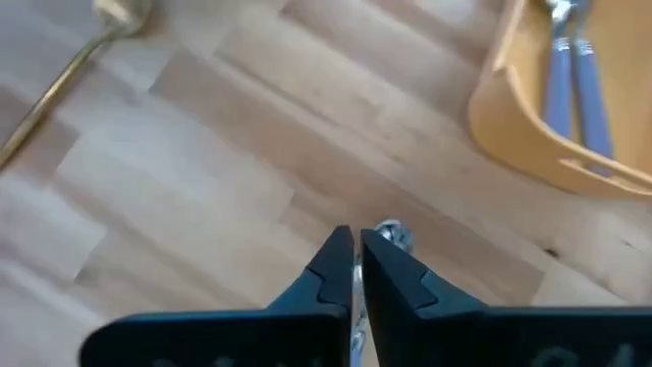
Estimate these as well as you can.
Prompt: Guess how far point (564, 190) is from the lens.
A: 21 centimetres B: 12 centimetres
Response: A

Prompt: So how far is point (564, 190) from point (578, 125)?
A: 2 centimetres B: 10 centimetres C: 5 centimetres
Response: C

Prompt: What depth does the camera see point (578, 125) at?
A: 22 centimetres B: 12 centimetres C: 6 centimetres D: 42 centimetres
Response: A

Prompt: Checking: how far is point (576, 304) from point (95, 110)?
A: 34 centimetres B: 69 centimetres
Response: A

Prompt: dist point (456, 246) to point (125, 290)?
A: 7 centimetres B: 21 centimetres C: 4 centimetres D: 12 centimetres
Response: B

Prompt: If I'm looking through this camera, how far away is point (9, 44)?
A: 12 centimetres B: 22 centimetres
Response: B

